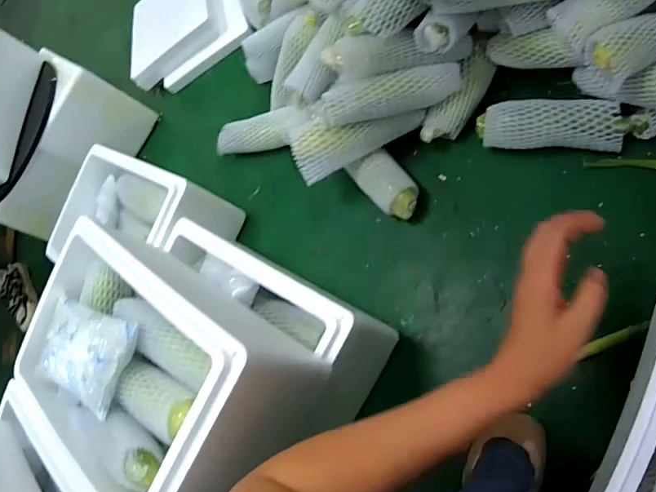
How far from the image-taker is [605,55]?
0.52 m

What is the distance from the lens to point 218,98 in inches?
42.59

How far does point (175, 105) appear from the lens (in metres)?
1.18

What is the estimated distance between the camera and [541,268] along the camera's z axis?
37.0cm

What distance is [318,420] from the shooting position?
60.2cm

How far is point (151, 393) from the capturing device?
1.634 ft

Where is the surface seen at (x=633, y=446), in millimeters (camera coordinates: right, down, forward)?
(245, 160, 322)

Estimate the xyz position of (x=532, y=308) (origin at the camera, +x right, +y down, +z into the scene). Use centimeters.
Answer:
(16.1, 4.9, 36.9)

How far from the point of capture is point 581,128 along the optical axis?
24.63 inches

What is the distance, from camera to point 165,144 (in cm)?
113.0

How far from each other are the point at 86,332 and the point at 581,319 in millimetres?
509

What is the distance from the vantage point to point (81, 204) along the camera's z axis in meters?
0.93

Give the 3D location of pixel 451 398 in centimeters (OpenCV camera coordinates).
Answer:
(9.7, 11.9, 37.1)

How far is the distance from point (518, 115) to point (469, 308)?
0.934 feet

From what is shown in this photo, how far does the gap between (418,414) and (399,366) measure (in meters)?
0.36

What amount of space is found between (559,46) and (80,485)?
83.1cm
